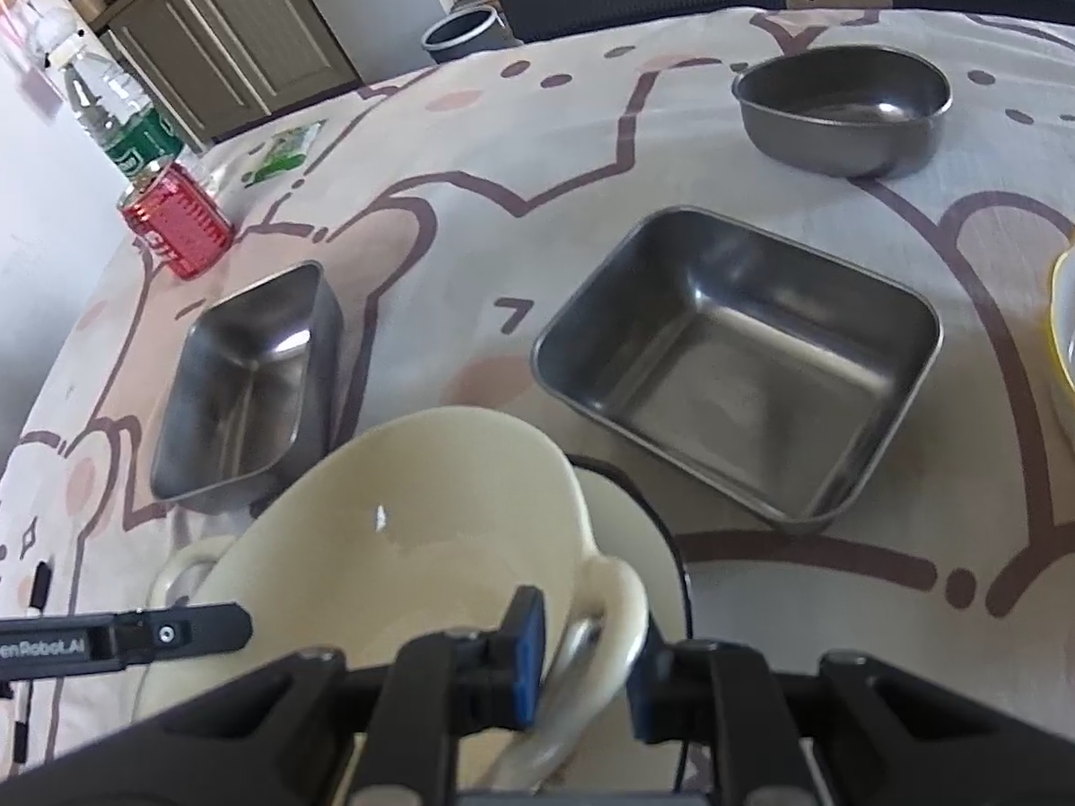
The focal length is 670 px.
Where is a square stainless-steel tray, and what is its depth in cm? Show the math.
Pixel: (770, 365)
Edges: (672, 462), (798, 244)
Size in pixels = √((798 - 672)² + (462 - 244)²) = 252 px
Physical size ≈ 10.5 cm
Depth = focal length · physical size / size in pixels = 670 · 10.5 / 252 = 27.9 cm
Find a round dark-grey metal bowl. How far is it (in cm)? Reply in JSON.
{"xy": [860, 106], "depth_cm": 32.6}
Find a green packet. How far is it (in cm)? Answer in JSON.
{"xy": [286, 151], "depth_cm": 52.5}
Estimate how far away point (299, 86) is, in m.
2.175
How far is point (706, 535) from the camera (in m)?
0.257
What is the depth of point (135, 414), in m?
0.422
